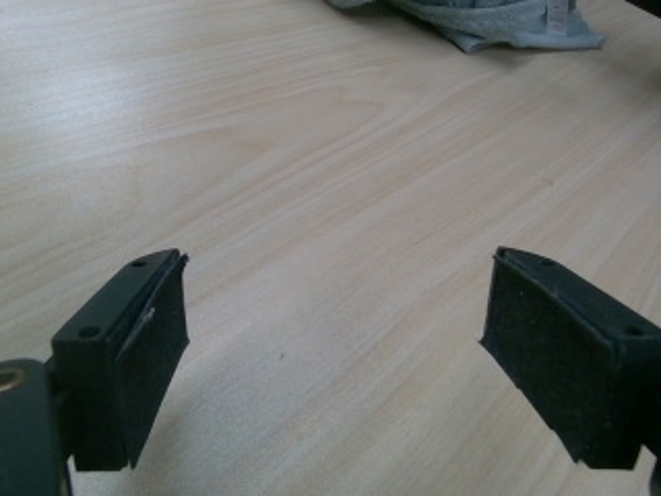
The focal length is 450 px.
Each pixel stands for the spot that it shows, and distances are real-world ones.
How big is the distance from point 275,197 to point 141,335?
119 mm

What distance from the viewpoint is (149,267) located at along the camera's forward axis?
8.6cm

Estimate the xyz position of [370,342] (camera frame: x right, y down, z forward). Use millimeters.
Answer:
(14, 33, 157)

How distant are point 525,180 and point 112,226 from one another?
205mm

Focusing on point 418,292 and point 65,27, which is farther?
point 65,27

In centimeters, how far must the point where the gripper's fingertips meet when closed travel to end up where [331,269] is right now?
5.8

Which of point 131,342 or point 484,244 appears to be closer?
point 131,342

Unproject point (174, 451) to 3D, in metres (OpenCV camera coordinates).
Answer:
(-0.042, 0.054, 0.116)

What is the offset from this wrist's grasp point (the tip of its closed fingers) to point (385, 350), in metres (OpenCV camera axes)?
(0.018, 0.028, 0.043)

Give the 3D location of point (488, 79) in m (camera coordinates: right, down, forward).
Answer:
(0.105, -0.113, 0.309)

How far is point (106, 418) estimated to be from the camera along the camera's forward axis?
2.57 inches

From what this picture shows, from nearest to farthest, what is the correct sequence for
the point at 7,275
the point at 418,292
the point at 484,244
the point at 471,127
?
the point at 7,275 < the point at 418,292 < the point at 484,244 < the point at 471,127

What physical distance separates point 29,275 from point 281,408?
0.090 metres

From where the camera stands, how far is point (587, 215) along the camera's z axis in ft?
0.796

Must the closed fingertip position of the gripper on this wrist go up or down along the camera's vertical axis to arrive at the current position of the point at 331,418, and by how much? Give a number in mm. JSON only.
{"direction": "down", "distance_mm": 44}

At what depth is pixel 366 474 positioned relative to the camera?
12.8 centimetres

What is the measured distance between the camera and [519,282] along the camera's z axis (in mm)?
92

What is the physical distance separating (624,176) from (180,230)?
10.22 inches

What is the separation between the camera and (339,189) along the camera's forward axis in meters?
0.201

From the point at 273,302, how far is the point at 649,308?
0.172 metres

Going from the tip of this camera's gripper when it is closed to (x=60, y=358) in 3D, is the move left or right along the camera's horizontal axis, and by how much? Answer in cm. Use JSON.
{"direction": "left", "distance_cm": 4.0}

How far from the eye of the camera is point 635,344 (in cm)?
6.9

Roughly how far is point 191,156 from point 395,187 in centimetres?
9.4

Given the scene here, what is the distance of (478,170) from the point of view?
24.0 centimetres

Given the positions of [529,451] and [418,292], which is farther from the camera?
[418,292]

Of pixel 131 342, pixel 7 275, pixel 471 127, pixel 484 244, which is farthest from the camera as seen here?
pixel 471 127

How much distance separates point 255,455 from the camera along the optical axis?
122 mm
